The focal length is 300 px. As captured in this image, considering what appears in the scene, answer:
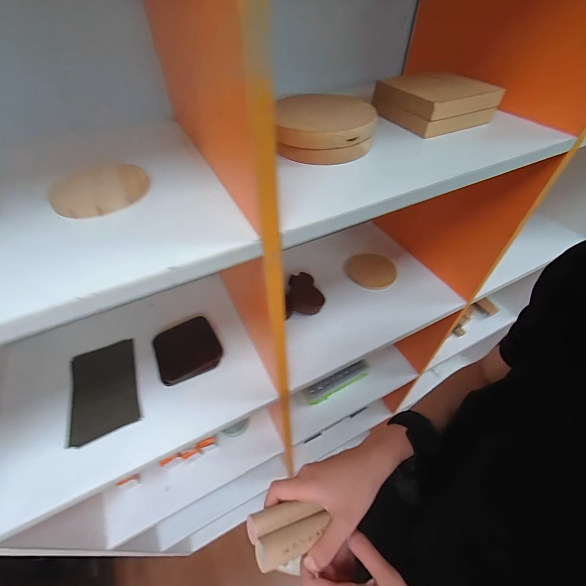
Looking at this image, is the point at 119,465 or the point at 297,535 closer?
the point at 297,535

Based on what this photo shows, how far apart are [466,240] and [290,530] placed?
476 millimetres

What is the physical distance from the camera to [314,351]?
550 millimetres

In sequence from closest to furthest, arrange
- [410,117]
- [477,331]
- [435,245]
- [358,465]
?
1. [358,465]
2. [410,117]
3. [435,245]
4. [477,331]

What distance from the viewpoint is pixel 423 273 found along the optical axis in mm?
634

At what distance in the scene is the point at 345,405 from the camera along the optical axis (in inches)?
29.92

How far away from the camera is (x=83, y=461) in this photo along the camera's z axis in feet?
1.30

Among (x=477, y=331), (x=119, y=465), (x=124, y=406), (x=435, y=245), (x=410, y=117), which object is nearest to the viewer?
(x=410, y=117)

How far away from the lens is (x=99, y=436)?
0.42 m

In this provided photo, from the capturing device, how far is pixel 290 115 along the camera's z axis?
0.30 meters

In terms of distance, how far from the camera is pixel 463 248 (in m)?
0.51

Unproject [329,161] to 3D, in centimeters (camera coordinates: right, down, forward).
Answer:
(3.8, -13.5, 30.6)

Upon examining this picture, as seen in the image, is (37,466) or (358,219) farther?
(37,466)

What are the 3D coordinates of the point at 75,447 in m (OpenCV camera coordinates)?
(-0.295, 0.210, 0.406)

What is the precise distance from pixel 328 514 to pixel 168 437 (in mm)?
246

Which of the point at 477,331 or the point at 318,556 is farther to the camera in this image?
the point at 477,331

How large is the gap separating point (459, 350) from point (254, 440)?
2.087ft

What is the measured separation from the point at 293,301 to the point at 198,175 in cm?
29.7

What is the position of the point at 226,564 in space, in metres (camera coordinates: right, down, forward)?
(-0.231, 0.947, 1.042)

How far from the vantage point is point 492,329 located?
89.1cm

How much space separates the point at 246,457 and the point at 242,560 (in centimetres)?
67.7

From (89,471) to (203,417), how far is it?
0.496 feet

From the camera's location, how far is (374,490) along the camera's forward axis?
0.30 metres
